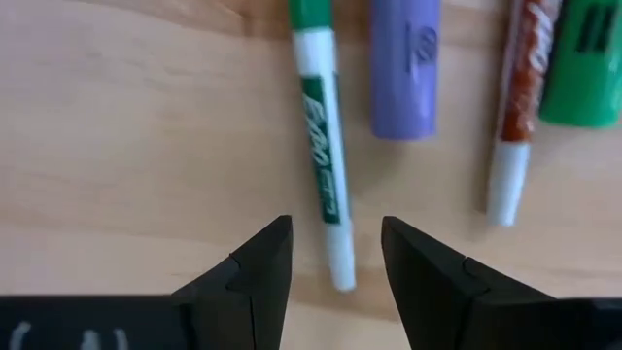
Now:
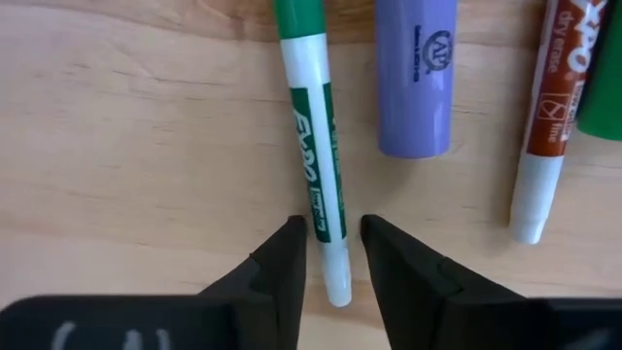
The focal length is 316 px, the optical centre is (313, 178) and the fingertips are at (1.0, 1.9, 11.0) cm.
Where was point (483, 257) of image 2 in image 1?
[466, 238]
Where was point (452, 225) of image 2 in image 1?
[437, 208]
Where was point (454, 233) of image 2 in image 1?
[439, 215]
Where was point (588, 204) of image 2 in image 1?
[551, 189]
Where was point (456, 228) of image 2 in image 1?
[441, 212]
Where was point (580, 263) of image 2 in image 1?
[546, 243]
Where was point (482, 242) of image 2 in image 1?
[464, 225]
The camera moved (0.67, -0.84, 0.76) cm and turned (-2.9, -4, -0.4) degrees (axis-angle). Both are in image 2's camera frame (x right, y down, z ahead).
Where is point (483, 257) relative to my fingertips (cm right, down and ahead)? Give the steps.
In image 1: (466, 238)
Lens distortion: small
Without the rotation = (466, 238) rotated by (2.9, 4, 0.4) degrees = (492, 225)
Parallax in y = 225 - 257 = -32 px
Pixels from centre = 225 - 178 = 47 px
Depth = (focal length * move down - pixels from centre * move ahead) / parallax = (316 * (-0.84) - 47 * 0.76) / (-32) = (-265.44 - 35.72) / (-32) = -301.16 / (-32) = 9.4 cm
Right of the camera = (x - centre x) * depth / focal length = (483 - 313) * 9.4 / 316 = 5.1 cm
Down from the camera = (y - centre y) * depth / focal length = (257 - 178) * 9.4 / 316 = 2.4 cm
From the fingertips = (right, down, depth) - fingertips = (5.1, 2.4, 9.4) - (1.0, 1.9, 11.0) = (4.1, 0.5, -1.6) cm
Would the fingertips close on that exact spot? maybe
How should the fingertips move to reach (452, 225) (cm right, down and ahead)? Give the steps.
In image 1: (437, 208)
Lens distortion: small
Without the rotation = (437, 208) rotated by (2.9, 4, 0.4) degrees = (463, 194)
Parallax in y = 194 - 225 = -31 px
Pixels from centre = 194 - 178 = 16 px
Depth = (focal length * move down - pixels from centre * move ahead) / parallax = (316 * (-0.84) - 16 * 0.76) / (-31) = (-265.44 - 12.16) / (-31) = -277.6 / (-31) = 9.0 cm
Right of the camera = (x - centre x) * depth / focal length = (452 - 313) * 9.0 / 316 = 4.0 cm
Down from the camera = (y - centre y) * depth / focal length = (225 - 178) * 9.0 / 316 = 1.3 cm
From the fingertips = (right, down, depth) - fingertips = (4.0, 1.3, 9.0) - (1.0, 1.9, 11.0) = (3.0, -0.6, -2.0) cm
Would the fingertips close on that exact spot? maybe
